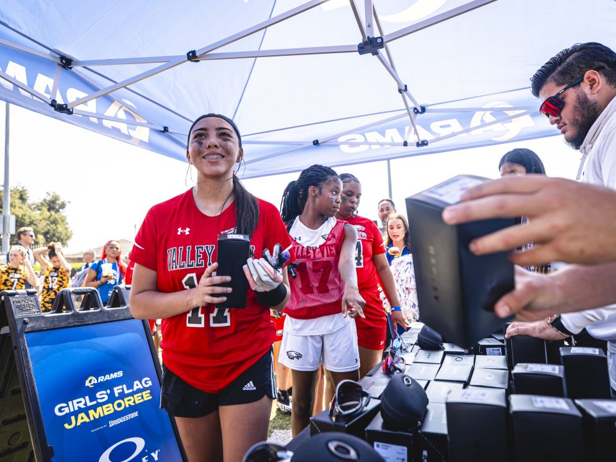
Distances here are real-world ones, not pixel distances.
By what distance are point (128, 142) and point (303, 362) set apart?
2839 millimetres

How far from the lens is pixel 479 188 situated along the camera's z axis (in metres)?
0.46

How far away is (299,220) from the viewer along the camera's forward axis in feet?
8.75

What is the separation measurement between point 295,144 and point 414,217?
4452 millimetres

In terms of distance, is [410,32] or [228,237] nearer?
[228,237]

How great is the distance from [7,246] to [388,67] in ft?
29.4

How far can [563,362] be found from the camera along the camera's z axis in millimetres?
1033

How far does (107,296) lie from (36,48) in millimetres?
3487

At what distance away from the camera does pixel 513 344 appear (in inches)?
57.5

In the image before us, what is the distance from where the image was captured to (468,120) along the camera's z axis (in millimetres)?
4122

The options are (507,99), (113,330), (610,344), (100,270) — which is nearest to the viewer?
(610,344)

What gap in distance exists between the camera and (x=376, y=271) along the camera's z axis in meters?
3.03

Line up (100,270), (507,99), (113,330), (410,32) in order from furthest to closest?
(100,270) → (507,99) → (410,32) → (113,330)

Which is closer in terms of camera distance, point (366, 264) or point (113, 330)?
point (113, 330)

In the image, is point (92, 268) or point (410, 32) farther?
point (92, 268)

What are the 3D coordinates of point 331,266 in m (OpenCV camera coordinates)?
(0.14, 0.22, 2.46)

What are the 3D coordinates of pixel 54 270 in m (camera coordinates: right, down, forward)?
(-3.55, 0.55, 5.51)

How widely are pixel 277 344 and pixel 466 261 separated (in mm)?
3980

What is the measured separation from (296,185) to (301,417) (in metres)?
1.50

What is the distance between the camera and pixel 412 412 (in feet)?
2.85

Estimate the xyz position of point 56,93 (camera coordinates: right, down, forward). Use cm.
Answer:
(-197, -108, 308)

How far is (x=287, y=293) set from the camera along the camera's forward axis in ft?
4.97

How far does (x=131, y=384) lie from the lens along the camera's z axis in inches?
83.8
